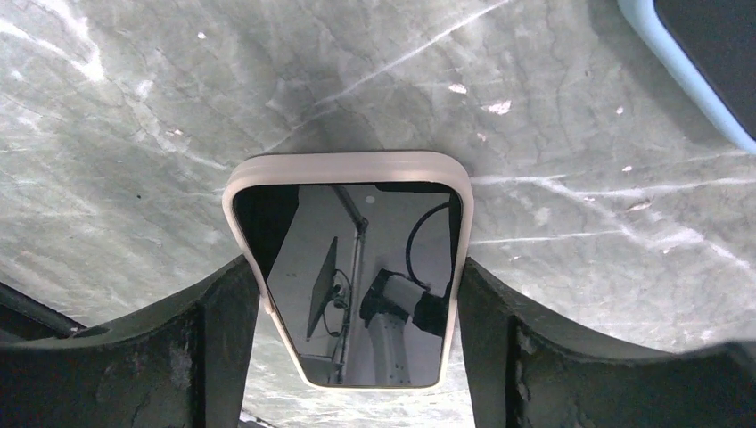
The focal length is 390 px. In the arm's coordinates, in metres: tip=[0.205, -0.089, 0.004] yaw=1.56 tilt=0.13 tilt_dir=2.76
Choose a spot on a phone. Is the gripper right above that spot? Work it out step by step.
Phone: pixel (696, 33)
Spot straight below the gripper: (361, 261)
Error right in the image: about 0.071 m
Error up in the image: about 0.089 m
Image right, in the arm's axes = (cos(yaw), sin(yaw)) = (cos(1.56), sin(1.56)) = (0.011, 1.000)
Image up, in the arm's axes = (-sin(yaw), cos(yaw)) = (-1.000, 0.011)
Move = error right * image right + error up * image up = 0.071 * (0.011, 1.000) + 0.089 * (-1.000, 0.011) = (-0.088, 0.072) m
New position = tip + move = (0.205, -0.089) + (-0.088, 0.072) = (0.117, -0.017) m
Distance to move = sqrt((-0.088)^2 + 0.072^2) = 0.114 m
Lined up (within 0.02 m)? 0.114 >= 0.02, so no
